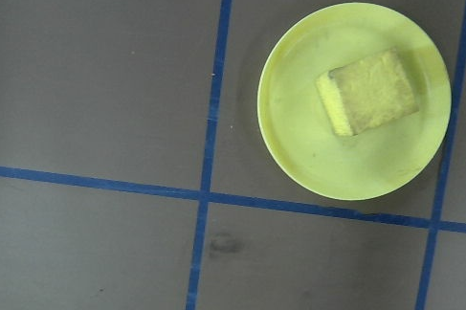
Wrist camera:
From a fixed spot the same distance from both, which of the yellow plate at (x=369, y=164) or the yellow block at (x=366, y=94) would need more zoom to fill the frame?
the yellow block
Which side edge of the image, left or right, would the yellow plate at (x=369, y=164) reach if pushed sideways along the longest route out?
left
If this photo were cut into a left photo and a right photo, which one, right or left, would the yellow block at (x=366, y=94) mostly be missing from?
left
